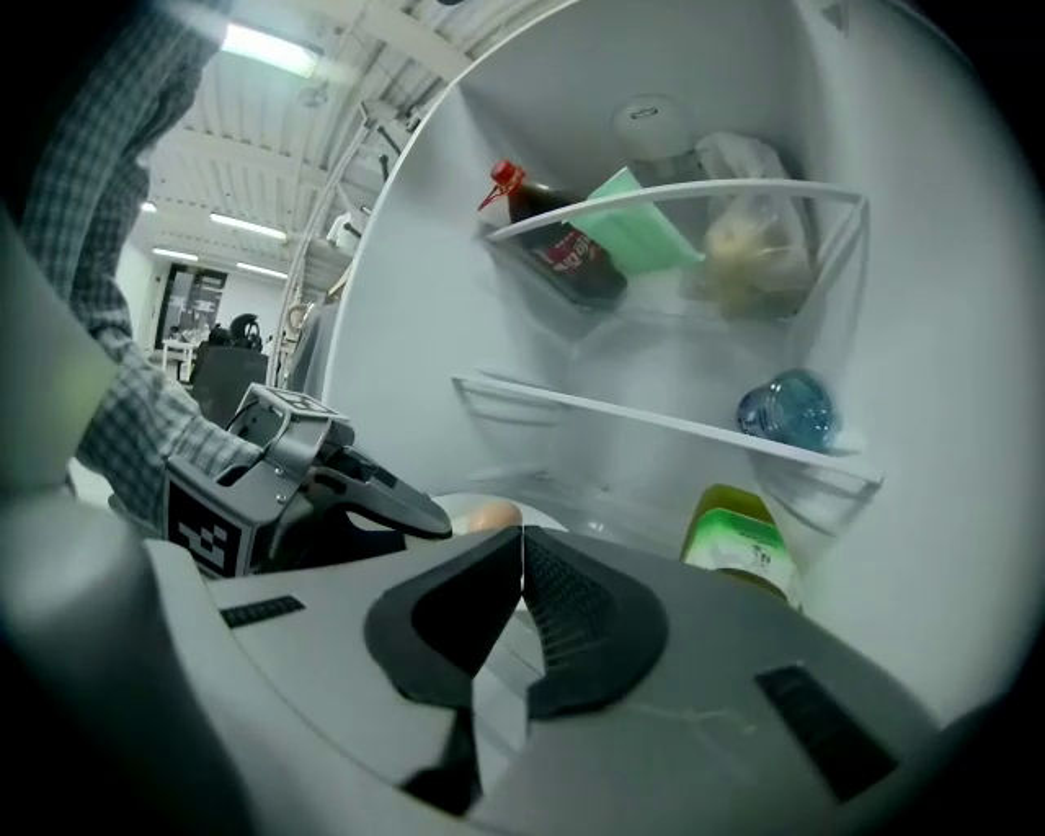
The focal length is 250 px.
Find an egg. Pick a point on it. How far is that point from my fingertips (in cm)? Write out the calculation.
Where the fingertips would meet: at (508, 529), depth: about 10.7 cm
Egg: at (495, 515), depth: about 19.2 cm
Forward = object depth - fingertip depth = 19.2 - 10.7 = 8.5 cm
Right of the fingertips: about -1.6 cm
Down from the fingertips: about 3.0 cm
Total distance = sqrt(forward^2 + right^2 + down^2) = sqrt(8.5^2 + (-1.6)^2 + 3.0^2) = 9.2 cm
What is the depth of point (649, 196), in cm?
16.7
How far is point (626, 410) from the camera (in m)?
0.170
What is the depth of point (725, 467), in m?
0.330
